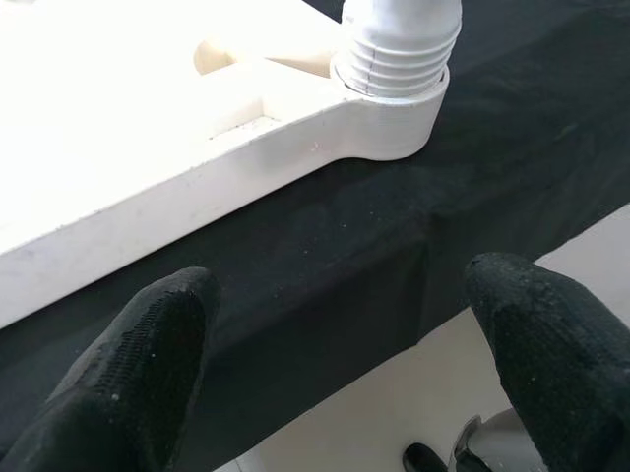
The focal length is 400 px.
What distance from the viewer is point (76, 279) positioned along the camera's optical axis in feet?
0.684

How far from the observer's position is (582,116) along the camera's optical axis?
0.283 meters

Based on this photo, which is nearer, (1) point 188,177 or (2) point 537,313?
(2) point 537,313

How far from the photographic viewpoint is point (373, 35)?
7.65 inches

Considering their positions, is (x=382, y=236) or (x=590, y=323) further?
(x=382, y=236)

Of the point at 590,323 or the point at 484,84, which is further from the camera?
the point at 484,84

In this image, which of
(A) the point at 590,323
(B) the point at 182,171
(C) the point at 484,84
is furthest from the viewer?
(C) the point at 484,84

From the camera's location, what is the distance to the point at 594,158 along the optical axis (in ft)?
0.902

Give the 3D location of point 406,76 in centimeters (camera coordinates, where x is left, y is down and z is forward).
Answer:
(-4.7, -8.2, 20.7)

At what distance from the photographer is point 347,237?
0.232 metres

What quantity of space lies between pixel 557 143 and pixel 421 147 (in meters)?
0.093

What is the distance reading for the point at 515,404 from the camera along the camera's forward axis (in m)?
0.081

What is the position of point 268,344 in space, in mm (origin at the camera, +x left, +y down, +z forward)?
(24, 55, 213)

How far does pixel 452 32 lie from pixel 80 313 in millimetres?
231

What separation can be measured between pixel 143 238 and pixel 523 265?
0.184 metres

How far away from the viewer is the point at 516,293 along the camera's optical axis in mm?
81

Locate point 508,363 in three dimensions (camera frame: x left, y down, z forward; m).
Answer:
(-0.038, 0.025, 0.081)

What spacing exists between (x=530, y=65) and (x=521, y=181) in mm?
123

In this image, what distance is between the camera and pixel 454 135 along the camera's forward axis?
273 millimetres

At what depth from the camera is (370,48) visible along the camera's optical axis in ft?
0.656

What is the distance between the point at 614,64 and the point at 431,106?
0.192m

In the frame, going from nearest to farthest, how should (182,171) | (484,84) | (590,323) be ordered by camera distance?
(590,323)
(182,171)
(484,84)

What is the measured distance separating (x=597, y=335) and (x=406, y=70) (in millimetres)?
171
